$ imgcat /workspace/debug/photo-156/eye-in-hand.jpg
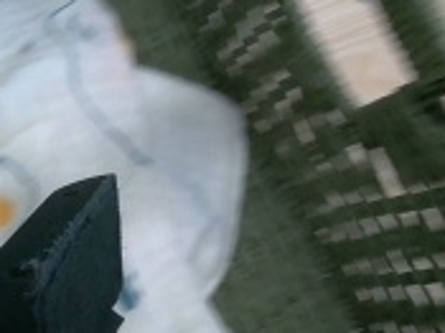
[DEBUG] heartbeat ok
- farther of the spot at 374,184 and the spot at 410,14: the spot at 374,184
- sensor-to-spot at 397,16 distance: 14.5 cm
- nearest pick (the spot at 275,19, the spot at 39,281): the spot at 39,281
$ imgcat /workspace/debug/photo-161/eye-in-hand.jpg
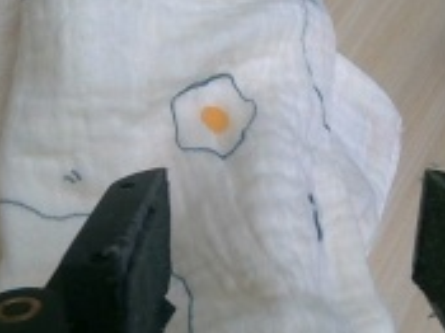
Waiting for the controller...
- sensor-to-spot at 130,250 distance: 7.7 cm
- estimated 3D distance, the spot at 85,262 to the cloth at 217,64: 11.0 cm
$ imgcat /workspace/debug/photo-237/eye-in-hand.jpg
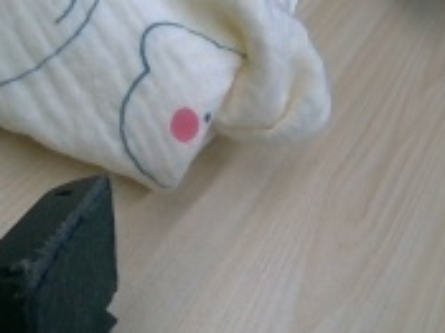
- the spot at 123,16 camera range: 14.1 cm
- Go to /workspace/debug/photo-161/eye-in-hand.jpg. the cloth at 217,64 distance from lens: 17.1 cm
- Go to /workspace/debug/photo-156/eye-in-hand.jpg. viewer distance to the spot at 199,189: 21.6 cm
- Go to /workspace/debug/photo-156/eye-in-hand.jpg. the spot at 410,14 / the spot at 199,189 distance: 10.5 cm
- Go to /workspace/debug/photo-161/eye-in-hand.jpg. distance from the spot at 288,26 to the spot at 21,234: 10.6 cm
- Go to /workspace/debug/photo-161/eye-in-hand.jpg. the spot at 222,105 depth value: 16.9 cm
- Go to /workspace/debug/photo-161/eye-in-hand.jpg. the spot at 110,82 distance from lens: 15.3 cm
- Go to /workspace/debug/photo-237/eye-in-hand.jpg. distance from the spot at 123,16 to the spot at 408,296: 14.9 cm
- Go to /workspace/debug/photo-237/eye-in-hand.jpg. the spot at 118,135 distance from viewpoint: 14.4 cm
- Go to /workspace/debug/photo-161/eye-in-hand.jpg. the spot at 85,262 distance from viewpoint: 7.1 cm
